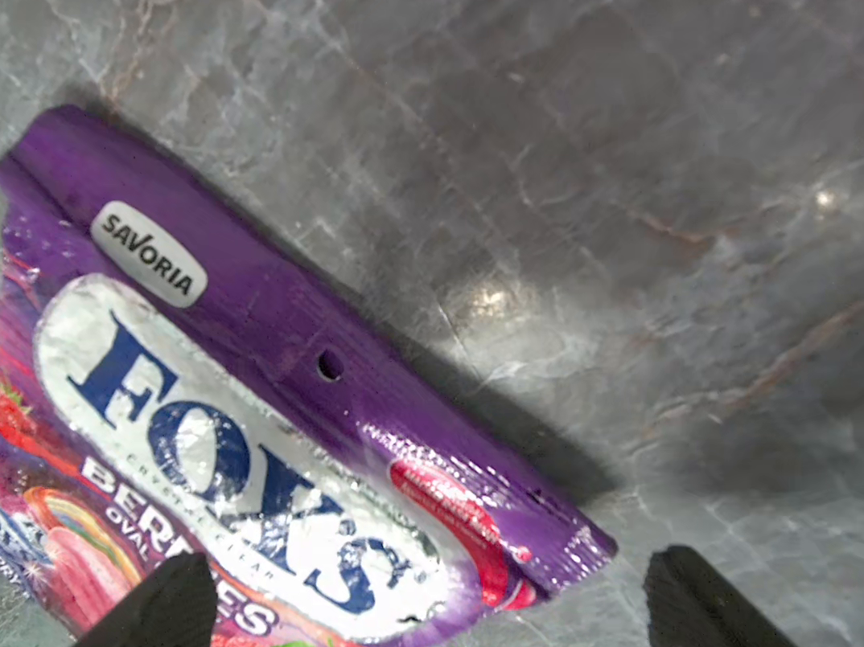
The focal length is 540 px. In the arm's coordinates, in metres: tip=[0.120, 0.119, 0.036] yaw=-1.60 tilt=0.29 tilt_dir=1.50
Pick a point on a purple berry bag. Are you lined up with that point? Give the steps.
Purple berry bag: at (196, 409)
Where the gripper would land: (453, 529)
Gap right in the image ≈ -0.052 m
Gap up in the image ≈ 0.020 m
Image right, in the arm's axes = (cos(yaw), sin(yaw)) = (cos(-1.60), sin(-1.60)) = (-0.029, -1.000)
Image up, in the arm's axes = (-sin(yaw), cos(yaw)) = (1.000, -0.029)
Move = gap right · image right + gap up · image up = -0.052 · (-0.029, -1.000) + 0.020 · (1.000, -0.029) = (0.022, 0.051) m
Target = tip + move = (0.120, 0.119) + (0.022, 0.051) = (0.142, 0.170) m
Length of the move = √(0.022² + 0.051²) = 0.056 m
Lined up (within 0.02 m)? 0.056 ≥ 0.02, so no
